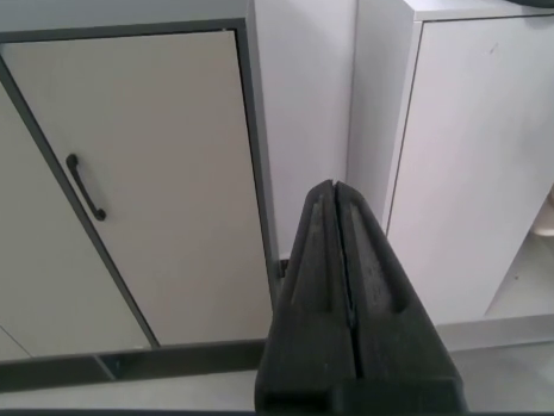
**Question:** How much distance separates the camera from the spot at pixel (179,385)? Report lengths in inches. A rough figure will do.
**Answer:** 35

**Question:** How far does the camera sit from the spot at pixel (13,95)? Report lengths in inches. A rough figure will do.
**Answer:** 18

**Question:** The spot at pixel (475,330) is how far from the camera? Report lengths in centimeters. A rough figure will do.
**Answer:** 88

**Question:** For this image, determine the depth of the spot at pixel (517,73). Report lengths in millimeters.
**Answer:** 418

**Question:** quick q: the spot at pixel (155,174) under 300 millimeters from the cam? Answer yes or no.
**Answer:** No

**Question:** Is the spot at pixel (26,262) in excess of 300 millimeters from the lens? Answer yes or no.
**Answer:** Yes

